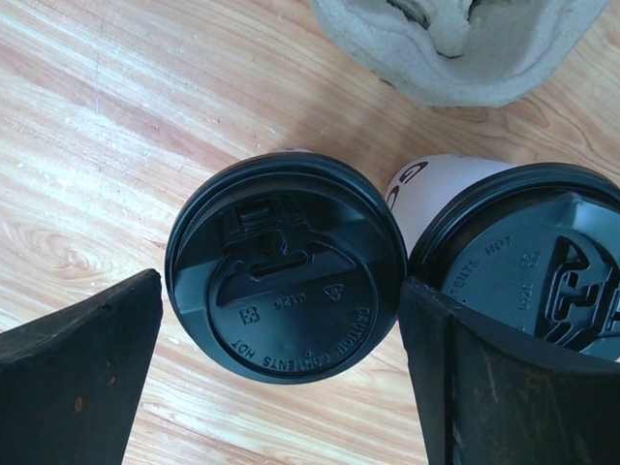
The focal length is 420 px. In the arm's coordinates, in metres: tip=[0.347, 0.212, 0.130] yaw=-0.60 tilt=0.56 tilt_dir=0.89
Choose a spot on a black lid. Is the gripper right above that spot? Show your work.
Black lid: pixel (286, 261)
Where the gripper would land: (278, 280)
Gap right in the image ≈ 0.003 m
Gap up in the image ≈ 0.009 m
Image right, in the arm's axes = (cos(yaw), sin(yaw)) = (cos(-0.60), sin(-0.60)) = (0.825, -0.565)
Image up, in the arm's axes = (-sin(yaw), cos(yaw)) = (0.565, 0.825)
Move = gap right × image right + gap up × image up = 0.003 × (0.825, -0.565) + 0.009 × (0.565, 0.825) = (0.008, 0.006) m
New position = tip + move = (0.347, 0.212) + (0.008, 0.006) = (0.355, 0.218) m
Length of the move = √(0.008² + 0.006²) = 0.010 m
Lined up (within 0.02 m)? 0.010 < 0.02, so yes
